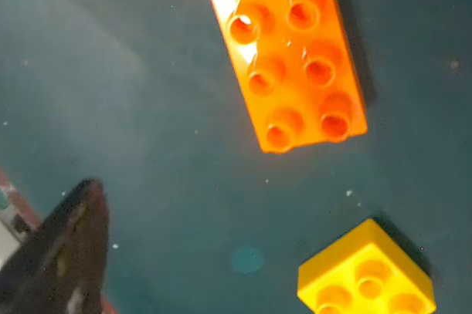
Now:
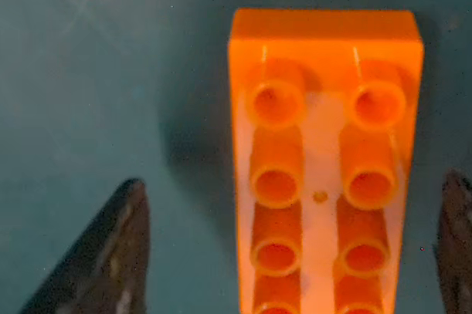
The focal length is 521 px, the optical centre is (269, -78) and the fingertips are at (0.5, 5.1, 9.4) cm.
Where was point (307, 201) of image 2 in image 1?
[265, 37]
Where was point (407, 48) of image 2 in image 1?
out of view
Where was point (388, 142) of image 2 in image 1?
out of view
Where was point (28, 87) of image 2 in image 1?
[95, 8]
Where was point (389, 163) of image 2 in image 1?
out of view
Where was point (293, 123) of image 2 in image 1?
out of view
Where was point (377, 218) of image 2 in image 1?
[314, 39]
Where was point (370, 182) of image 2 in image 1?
[300, 11]
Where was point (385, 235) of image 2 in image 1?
[326, 51]
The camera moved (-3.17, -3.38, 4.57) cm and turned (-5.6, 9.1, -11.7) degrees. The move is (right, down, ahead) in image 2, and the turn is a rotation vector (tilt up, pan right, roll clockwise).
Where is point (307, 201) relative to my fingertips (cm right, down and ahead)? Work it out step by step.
Same point in image 1: (265, 37)
Lens distortion: small
With the camera's turn undone = (265, 37) rotated by (5.6, -9.1, 11.7) degrees = (164, -25)
Parallax in y = -25 - 201 = -226 px
Pixels from centre = -25 - (-78) = 53 px
Depth = (focal length * move down - pixels from centre * move ahead) / parallax = (521 * (-3.38) - 53 * 4.57) / (-226) = (-1760.98 - 242.21) / (-226) = -2003.19 / (-226) = 8.9 cm
Right of the camera ~ 0.7 cm
Down from the camera ~ 4.4 cm
Offset = (right, down, depth) - fingertips = (0.7, 4.4, 8.9) - (0.5, 5.1, 9.4) = (0.2, -0.7, -0.5) cm
If I closed now, would that point be between the fingertips? yes
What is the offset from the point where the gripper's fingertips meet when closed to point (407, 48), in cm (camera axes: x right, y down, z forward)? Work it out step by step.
Same point in image 1: out of view, so can't triangulate
Estimated depth ~ 8.3 cm
Right of the camera = (x - centre x) * depth / focal length = (407 - 269) * 8.3 / 521 = 2.2 cm
Down from the camera = (y - centre y) * depth / focal length = (48 - (-78)) * 8.3 / 521 = 2.0 cm
Offset = (right, down, depth) - fingertips = (2.2, 2.0, 8.3) - (0.5, 5.1, 9.4) = (1.7, -3.1, -1.1) cm
If I closed now, would that point be between the fingertips? no
